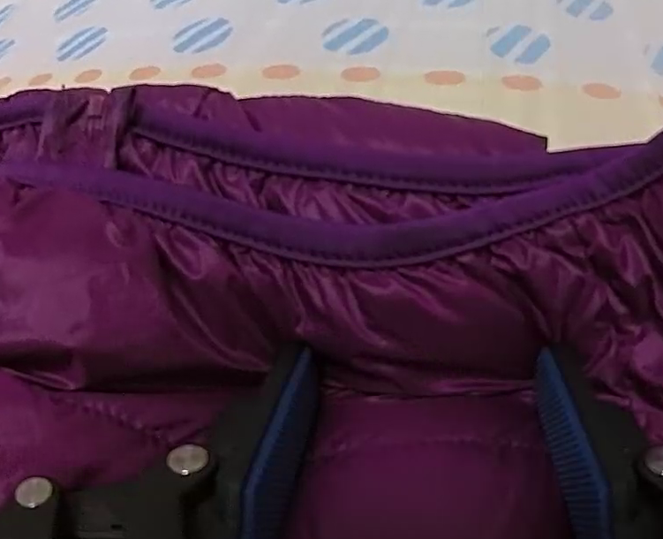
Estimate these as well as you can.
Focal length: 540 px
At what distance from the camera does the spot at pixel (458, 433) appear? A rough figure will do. 0.10m.
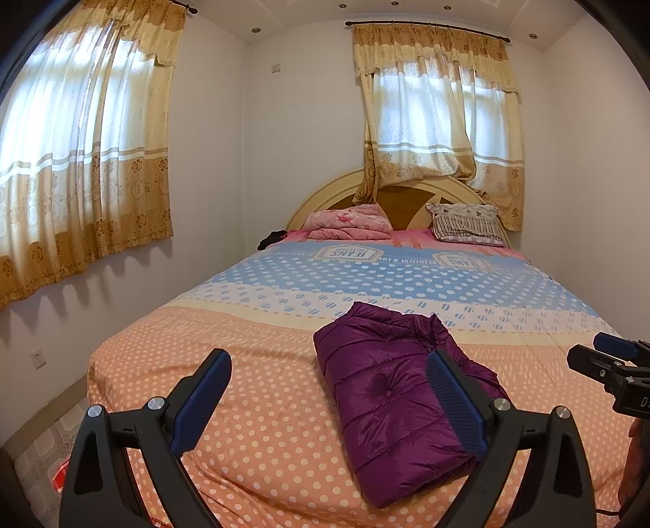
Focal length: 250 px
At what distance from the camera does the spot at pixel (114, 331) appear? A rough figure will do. 1.07m.
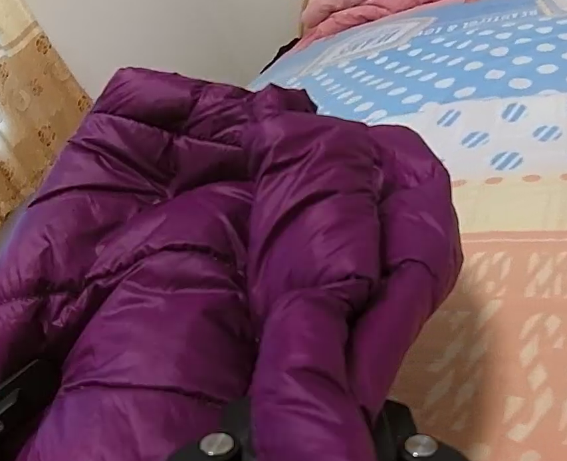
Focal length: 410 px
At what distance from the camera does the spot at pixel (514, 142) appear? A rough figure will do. 0.32m.
